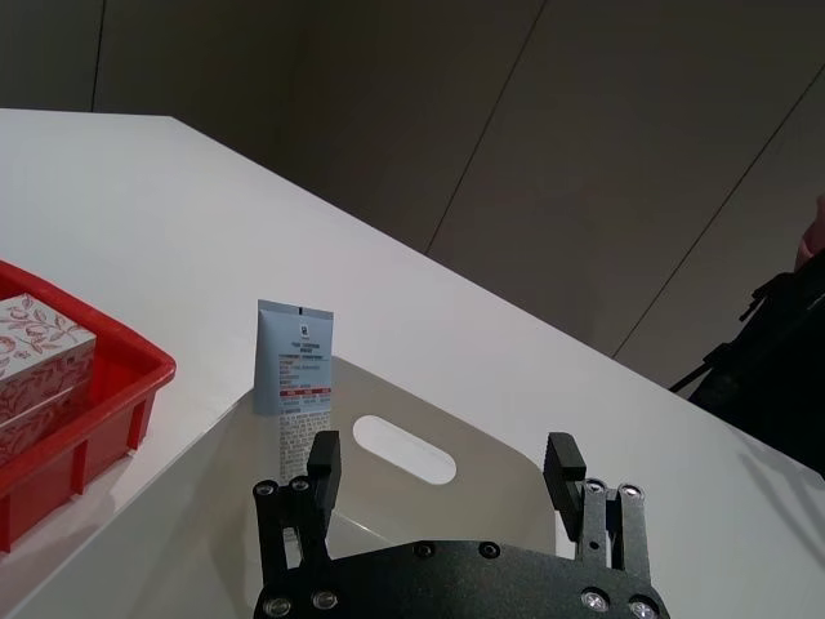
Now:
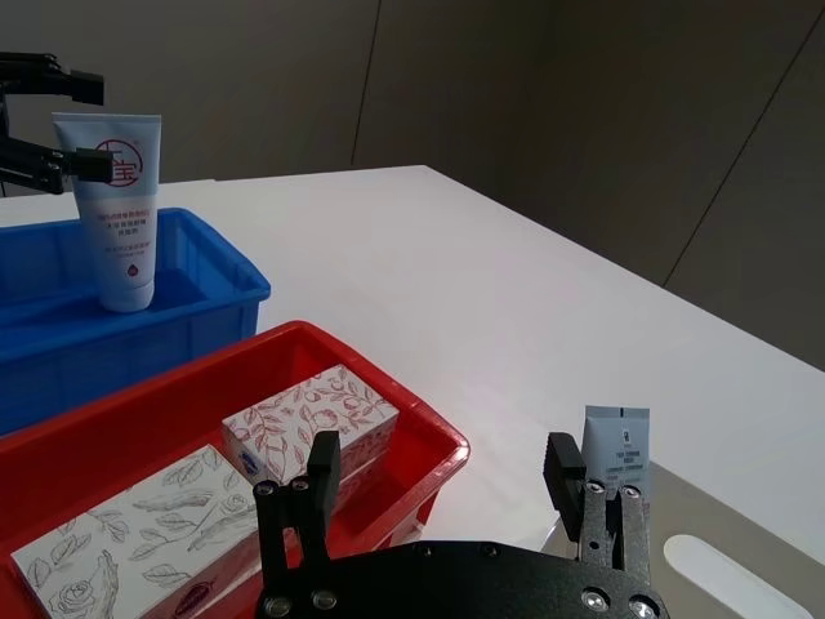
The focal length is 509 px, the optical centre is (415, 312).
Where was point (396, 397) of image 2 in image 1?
[94, 324]
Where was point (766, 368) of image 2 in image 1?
[475, 303]
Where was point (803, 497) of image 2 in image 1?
[491, 395]
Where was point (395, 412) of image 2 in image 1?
[91, 336]
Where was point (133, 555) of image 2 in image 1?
out of view
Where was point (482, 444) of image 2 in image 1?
[209, 376]
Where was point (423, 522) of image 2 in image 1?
[134, 448]
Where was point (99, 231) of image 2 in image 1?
out of view
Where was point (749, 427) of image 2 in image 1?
[458, 348]
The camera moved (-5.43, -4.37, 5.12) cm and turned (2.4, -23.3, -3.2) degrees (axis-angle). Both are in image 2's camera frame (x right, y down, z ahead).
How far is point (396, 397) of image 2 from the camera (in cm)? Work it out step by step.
Same point in image 1: (94, 324)
Lens distortion: small
Without the rotation = (94, 324) rotated by (-2.4, 23.3, 3.2) degrees = (334, 332)
Parallax in y = 332 - 397 = -65 px
Pixels from centre = 332 - 312 = 20 px
Depth = (focal length * move down - pixels from centre * move ahead) / parallax = (509 * (-4.37) - 20 * 5.12) / (-65) = (-2224.33 - 102.4) / (-65) = -2326.73 / (-65) = 35.8 cm
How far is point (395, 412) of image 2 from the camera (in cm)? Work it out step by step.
Same point in image 1: (91, 336)
Lens distortion: small
Without the rotation = (91, 336) rotated by (-2.4, 23.3, 3.2) degrees = (331, 342)
Parallax in y = 342 - 412 = -70 px
Pixels from centre = 342 - 312 = 30 px
Depth = (focal length * move down - pixels from centre * move ahead) / parallax = (509 * (-4.37) - 30 * 5.12) / (-70) = (-2224.33 - 153.6) / (-70) = -2377.93 / (-70) = 34.0 cm
